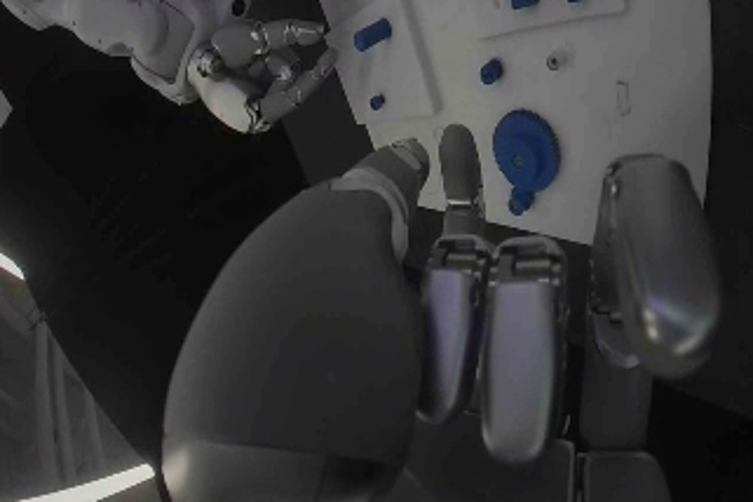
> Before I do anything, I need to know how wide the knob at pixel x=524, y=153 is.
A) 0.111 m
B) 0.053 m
B
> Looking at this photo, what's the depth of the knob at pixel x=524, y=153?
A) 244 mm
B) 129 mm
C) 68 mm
A
